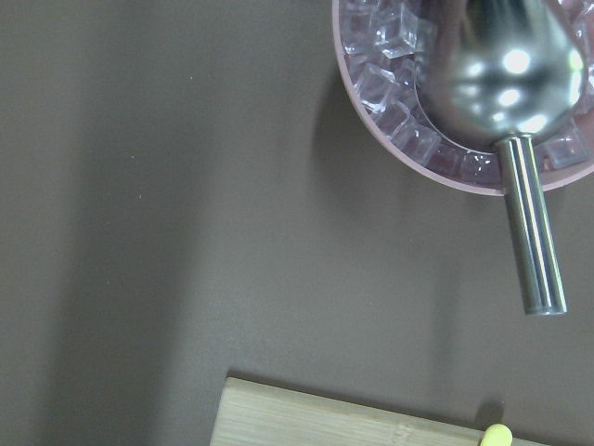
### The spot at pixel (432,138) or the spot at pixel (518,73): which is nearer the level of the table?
spot at pixel (432,138)

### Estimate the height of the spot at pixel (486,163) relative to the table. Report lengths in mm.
79

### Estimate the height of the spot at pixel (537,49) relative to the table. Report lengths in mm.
104

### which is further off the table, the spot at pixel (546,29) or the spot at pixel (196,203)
spot at pixel (546,29)

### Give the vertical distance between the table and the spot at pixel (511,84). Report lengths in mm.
103

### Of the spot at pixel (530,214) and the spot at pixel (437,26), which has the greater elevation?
spot at pixel (530,214)

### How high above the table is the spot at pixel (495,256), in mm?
0

